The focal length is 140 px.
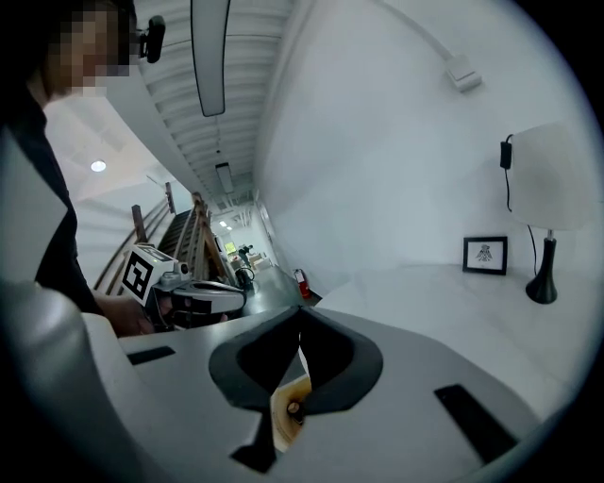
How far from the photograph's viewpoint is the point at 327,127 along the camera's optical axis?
2.310 feet

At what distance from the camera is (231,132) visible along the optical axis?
160.7 cm

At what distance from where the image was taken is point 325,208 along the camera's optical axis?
41.21 inches

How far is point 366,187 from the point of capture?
0.65 meters

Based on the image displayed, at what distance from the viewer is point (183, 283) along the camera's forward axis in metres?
0.19

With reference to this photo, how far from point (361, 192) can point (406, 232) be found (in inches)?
11.65

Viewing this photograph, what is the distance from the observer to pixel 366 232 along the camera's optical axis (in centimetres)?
76.0

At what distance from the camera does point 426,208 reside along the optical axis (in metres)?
0.43

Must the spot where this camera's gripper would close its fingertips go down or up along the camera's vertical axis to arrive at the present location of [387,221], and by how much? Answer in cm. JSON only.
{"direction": "up", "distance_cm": 13.0}

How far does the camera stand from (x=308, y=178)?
111.3 centimetres

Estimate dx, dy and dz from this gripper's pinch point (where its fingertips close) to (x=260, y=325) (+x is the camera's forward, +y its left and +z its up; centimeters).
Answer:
(-4.0, 1.5, 0.7)

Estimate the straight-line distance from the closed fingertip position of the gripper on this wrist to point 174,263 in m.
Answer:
0.22

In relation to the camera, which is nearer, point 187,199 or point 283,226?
point 283,226

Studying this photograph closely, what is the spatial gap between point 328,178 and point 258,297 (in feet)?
8.55

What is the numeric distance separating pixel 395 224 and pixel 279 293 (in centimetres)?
238.7

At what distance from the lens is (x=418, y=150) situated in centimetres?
37.2

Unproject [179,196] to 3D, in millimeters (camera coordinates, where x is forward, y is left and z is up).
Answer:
(3721, 3943, 1330)

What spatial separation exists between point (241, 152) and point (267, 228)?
186.8 centimetres

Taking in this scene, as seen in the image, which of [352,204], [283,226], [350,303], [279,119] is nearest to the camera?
[350,303]

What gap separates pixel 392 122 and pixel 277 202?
1.79m

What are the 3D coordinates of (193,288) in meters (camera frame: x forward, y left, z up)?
(0.179, 0.162, -0.077)

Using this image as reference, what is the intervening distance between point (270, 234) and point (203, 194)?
1.82m

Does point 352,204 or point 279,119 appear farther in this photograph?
point 279,119

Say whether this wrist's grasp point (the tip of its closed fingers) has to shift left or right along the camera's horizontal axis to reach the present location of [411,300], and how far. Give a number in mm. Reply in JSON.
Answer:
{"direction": "right", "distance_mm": 342}

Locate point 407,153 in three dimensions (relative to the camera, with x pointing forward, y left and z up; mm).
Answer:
(413, -395, 314)

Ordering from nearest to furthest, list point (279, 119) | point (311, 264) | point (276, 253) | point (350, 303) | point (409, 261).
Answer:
point (350, 303)
point (409, 261)
point (279, 119)
point (311, 264)
point (276, 253)

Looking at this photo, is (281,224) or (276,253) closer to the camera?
(281,224)
